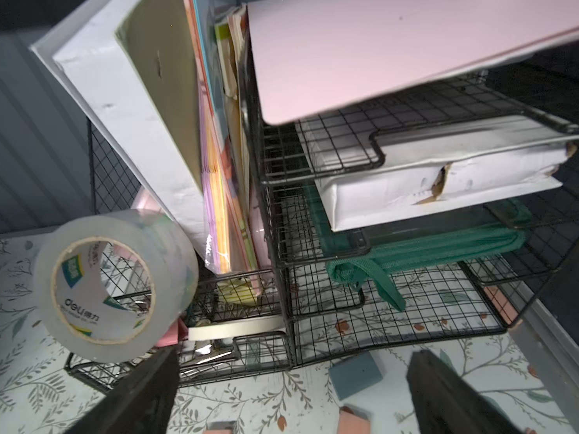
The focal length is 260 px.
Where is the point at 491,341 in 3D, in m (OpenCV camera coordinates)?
(0.200, 0.114, 0.255)

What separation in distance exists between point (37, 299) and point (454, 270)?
0.408 metres

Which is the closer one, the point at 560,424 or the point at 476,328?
the point at 560,424

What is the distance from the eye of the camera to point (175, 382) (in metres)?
0.097

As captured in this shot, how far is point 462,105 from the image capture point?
201mm

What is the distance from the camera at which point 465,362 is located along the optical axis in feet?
0.804

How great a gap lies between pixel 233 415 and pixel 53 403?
188mm

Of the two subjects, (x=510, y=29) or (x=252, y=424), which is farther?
(x=252, y=424)

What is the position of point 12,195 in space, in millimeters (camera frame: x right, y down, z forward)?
(-493, -35, 479)

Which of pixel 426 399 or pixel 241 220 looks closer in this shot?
pixel 426 399

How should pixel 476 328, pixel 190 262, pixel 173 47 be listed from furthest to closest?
pixel 476 328, pixel 190 262, pixel 173 47

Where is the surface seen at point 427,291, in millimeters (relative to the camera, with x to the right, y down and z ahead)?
(160, 80, 300)

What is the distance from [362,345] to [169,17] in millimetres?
316

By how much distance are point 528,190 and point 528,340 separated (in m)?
0.161

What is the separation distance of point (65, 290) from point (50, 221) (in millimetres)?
413

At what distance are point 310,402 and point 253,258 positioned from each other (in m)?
0.133

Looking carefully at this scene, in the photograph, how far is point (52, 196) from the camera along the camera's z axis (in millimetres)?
483

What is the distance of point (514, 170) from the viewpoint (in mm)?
167

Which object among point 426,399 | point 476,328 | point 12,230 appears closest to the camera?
point 426,399

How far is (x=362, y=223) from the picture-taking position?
180 mm

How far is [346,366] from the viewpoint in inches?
9.91

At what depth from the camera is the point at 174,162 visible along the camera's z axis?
0.640 ft

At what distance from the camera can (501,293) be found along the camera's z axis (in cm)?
28.2
